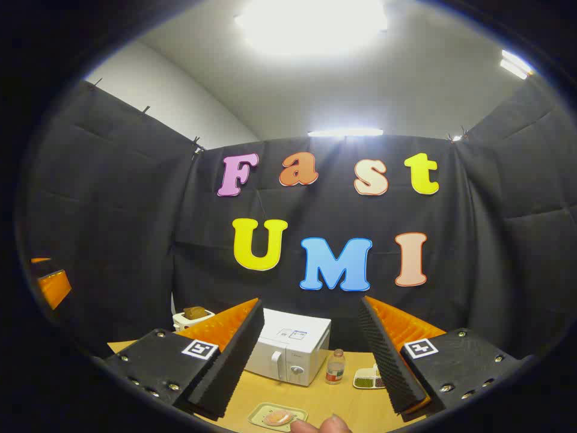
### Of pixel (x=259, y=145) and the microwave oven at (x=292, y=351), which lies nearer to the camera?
microwave oven at (x=292, y=351)

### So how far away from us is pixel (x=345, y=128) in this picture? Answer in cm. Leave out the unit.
253.2

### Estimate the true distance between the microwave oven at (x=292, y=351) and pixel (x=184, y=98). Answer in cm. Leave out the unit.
275.3

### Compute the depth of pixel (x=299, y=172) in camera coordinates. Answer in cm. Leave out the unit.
105.7

